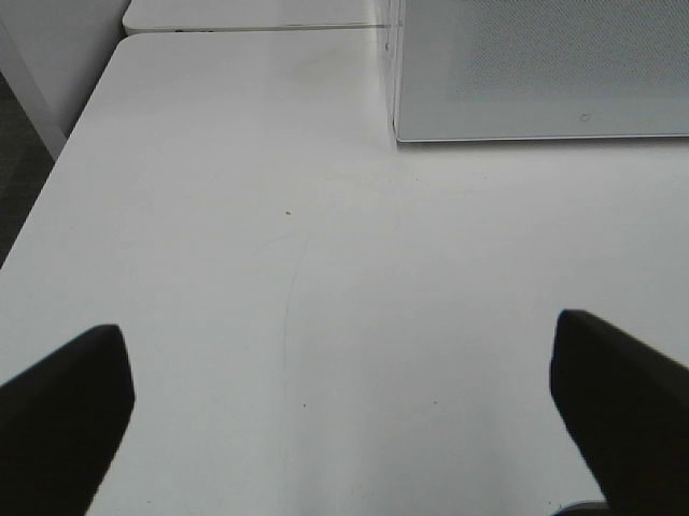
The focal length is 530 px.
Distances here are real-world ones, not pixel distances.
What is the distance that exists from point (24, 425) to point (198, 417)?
0.310m

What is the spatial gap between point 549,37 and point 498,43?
41 mm

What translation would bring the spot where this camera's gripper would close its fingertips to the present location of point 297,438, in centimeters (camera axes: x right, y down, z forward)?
(-3.0, 10.7, 24.2)

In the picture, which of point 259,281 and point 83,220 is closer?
point 259,281

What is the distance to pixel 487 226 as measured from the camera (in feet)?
1.564

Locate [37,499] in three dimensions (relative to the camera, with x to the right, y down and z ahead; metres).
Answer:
(-0.050, 0.043, 0.087)

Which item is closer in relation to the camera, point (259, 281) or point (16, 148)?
point (259, 281)

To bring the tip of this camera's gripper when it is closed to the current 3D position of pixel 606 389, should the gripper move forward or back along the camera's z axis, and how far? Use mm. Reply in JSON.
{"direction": "back", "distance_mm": 19}

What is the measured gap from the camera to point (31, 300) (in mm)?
442

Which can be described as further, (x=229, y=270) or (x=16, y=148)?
(x=16, y=148)

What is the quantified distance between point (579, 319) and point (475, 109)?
420mm

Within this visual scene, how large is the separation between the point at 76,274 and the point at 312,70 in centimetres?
35.6

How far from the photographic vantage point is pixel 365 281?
0.443 m

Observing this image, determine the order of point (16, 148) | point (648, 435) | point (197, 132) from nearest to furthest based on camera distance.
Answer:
point (648, 435) < point (197, 132) < point (16, 148)

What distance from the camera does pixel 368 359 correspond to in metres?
0.397

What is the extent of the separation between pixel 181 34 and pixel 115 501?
576 mm

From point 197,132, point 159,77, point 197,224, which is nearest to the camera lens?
point 197,224

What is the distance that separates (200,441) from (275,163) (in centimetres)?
27.8

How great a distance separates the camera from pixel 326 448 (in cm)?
35.7

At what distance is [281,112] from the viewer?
1.956 ft

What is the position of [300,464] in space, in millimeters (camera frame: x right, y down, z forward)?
(-27, 151, 351)

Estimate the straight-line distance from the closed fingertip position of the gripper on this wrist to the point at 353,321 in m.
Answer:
0.301

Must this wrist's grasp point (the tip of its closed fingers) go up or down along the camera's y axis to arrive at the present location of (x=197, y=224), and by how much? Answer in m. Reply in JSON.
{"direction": "up", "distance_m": 0.041}

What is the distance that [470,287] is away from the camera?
436mm

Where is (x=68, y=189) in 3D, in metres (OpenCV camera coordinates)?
(-0.269, -0.044, 0.527)

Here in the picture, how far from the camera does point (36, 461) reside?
8.7cm

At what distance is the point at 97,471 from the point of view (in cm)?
10.6
